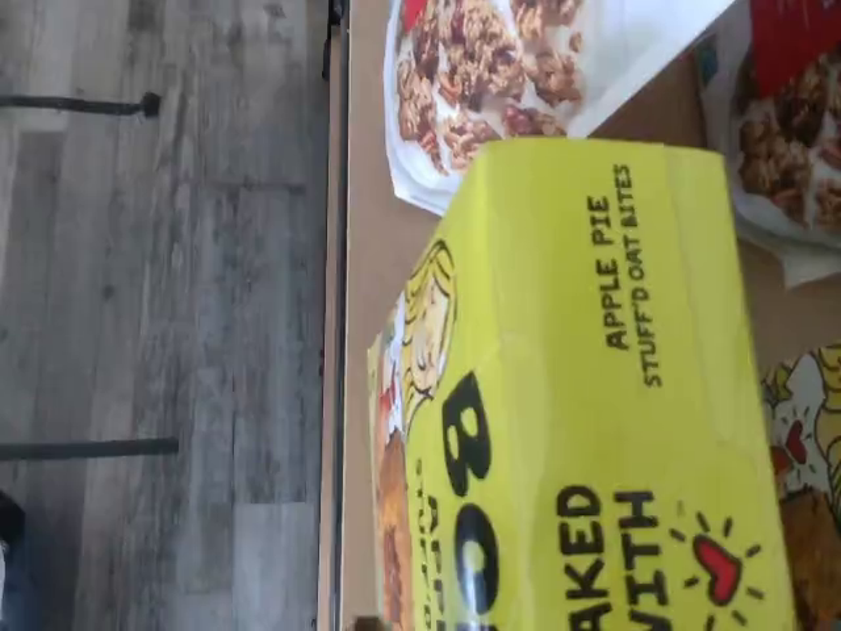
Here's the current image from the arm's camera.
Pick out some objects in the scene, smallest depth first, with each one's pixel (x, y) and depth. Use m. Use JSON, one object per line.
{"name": "white granola bag", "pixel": [460, 76], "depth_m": 0.238}
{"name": "white granola bag", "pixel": [782, 151], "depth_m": 0.285}

